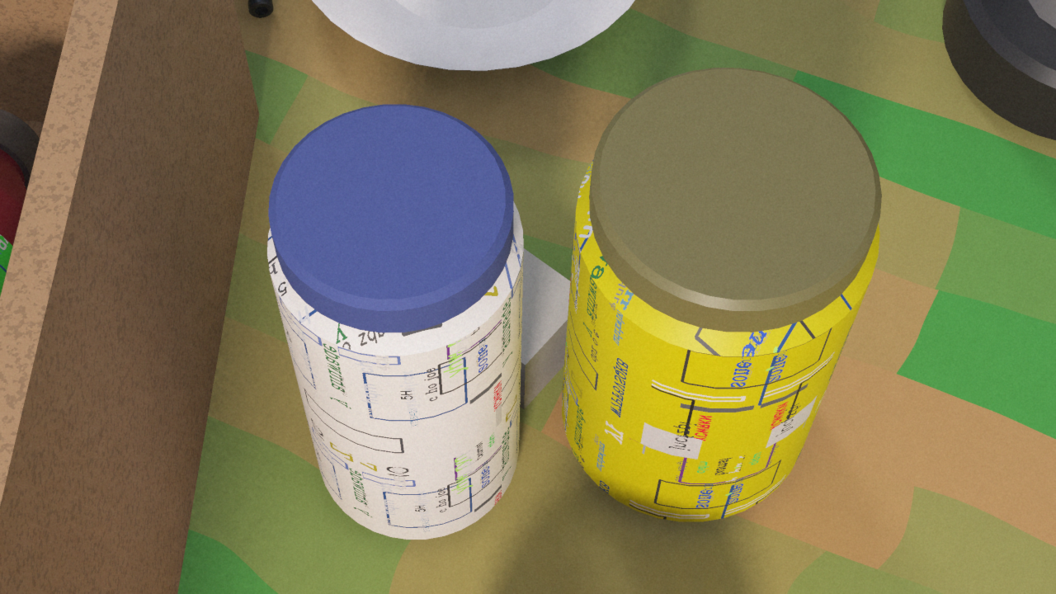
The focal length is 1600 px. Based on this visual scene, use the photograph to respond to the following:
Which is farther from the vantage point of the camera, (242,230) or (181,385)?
(242,230)

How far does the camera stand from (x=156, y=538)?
46.4cm

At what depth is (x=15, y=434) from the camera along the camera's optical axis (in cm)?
33.6

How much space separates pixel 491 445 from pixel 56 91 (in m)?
0.160

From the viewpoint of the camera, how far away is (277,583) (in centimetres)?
49.8

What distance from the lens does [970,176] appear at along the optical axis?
1.889ft

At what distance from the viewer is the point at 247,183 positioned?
56.9cm

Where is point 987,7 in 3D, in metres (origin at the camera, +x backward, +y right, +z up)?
(-0.569, 0.164, 0.103)

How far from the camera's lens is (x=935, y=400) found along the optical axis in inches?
20.94

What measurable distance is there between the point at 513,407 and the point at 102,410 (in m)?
0.121

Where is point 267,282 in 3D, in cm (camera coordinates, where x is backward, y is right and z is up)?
(-55.0, -9.0, 0.5)

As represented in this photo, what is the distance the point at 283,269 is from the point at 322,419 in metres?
0.068

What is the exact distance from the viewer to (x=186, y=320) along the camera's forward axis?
0.486 metres

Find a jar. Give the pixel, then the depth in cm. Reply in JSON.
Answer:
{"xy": [713, 288], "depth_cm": 39.0}

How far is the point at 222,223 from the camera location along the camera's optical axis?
0.531 meters

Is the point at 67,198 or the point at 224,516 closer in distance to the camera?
the point at 67,198

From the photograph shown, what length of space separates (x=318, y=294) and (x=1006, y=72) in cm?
30.0

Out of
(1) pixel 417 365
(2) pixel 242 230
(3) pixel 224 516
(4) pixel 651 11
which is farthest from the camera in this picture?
(4) pixel 651 11
